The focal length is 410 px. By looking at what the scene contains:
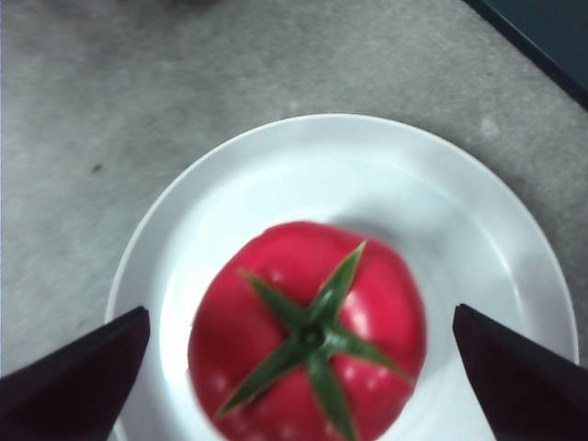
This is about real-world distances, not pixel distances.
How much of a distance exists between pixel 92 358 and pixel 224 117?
136 mm

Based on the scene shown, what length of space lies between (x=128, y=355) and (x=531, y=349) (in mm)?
99

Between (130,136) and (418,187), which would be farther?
(130,136)

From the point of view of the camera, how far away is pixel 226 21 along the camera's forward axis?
20.9 centimetres

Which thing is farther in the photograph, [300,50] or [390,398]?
[300,50]

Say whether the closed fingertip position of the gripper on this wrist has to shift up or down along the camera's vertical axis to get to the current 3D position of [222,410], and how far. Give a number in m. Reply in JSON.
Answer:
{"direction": "down", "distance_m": 0.023}

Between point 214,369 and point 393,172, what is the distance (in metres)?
0.108

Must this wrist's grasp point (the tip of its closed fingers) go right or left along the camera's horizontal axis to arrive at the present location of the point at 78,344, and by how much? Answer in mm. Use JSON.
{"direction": "left", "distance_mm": 53}

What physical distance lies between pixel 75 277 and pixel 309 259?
13.9cm

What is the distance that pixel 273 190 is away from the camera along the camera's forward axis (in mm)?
189

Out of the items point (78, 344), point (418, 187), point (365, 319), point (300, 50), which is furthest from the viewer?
point (300, 50)

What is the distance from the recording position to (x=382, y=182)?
0.593ft

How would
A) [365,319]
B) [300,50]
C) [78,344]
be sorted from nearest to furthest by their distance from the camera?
[78,344]
[365,319]
[300,50]

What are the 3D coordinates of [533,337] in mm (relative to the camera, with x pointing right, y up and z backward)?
(90, -46, -161)

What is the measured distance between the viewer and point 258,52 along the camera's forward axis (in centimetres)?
20.4

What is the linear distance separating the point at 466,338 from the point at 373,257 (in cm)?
3.3

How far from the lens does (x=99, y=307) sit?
7.91 inches

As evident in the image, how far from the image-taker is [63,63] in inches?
8.74

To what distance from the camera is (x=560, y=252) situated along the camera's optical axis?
17.1 cm

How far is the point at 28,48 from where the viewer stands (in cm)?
22.8

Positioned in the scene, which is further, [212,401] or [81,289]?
[81,289]

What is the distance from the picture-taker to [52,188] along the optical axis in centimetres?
21.3

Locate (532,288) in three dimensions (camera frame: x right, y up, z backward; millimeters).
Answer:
(89, -27, -161)

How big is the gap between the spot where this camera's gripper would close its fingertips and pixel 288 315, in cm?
0.7

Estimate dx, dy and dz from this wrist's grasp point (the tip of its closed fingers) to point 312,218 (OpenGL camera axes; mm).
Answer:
(4, 30, -62)

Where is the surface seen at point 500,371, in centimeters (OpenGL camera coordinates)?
(4.7, -3.6, -9.8)

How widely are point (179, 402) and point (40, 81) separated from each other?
0.182 m
